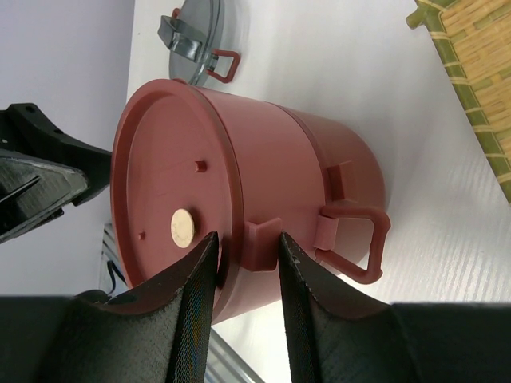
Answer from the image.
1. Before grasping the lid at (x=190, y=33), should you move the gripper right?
no
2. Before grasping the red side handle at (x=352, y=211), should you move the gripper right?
yes
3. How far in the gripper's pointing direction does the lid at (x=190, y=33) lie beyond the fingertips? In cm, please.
around 33.7 cm
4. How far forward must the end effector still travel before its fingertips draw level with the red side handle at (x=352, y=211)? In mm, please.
around 19 mm
